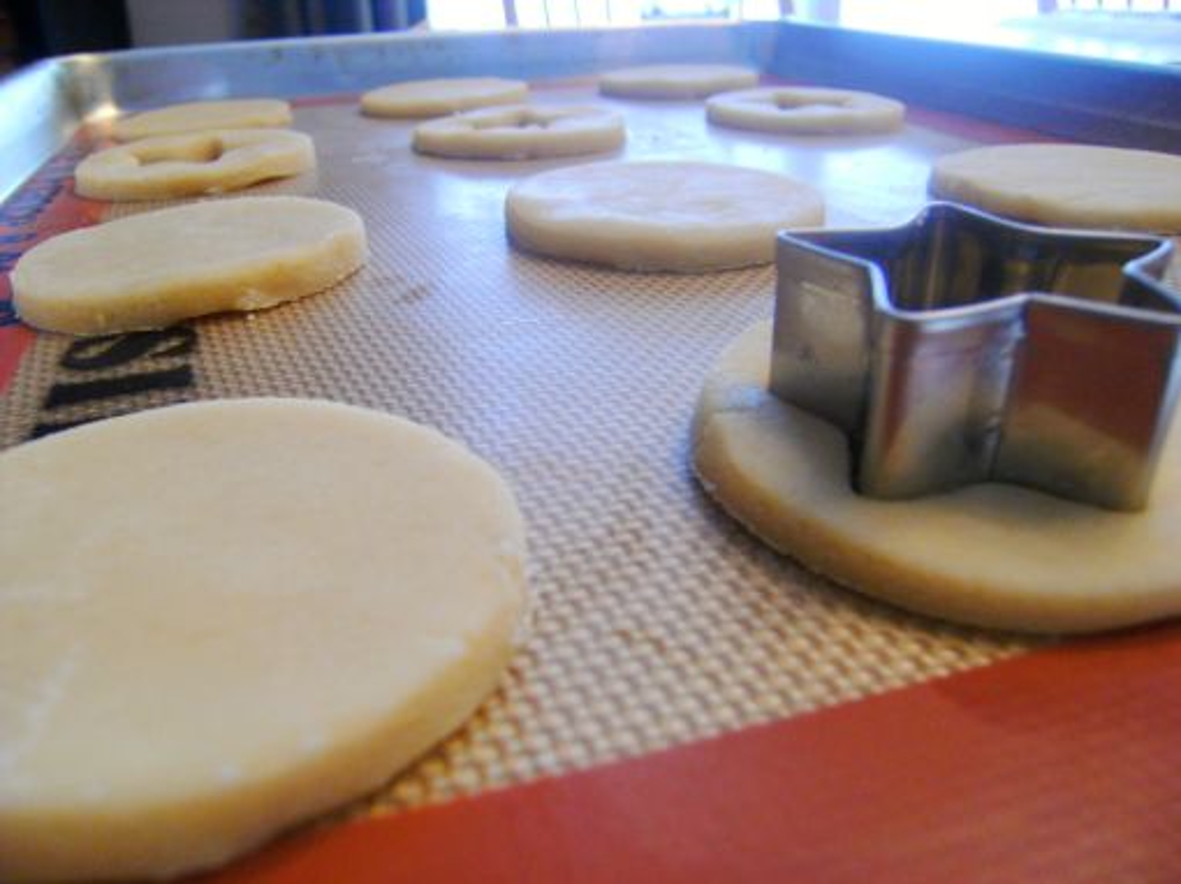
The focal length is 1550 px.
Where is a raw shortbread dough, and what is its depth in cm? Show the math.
Pixel: (188, 262)
Opposite edges: (17, 290), (364, 234)
Size in pixels = sqrt((364 - 17)^2 + (290 - 234)^2) = 351 px
Physical size ≈ 6.4 cm
Distance = focal length * physical size / size in pixels = 1550 * 6.4 / 351 = 28.3 cm
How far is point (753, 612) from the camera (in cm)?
20.5
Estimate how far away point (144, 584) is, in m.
0.199
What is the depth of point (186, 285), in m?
0.272
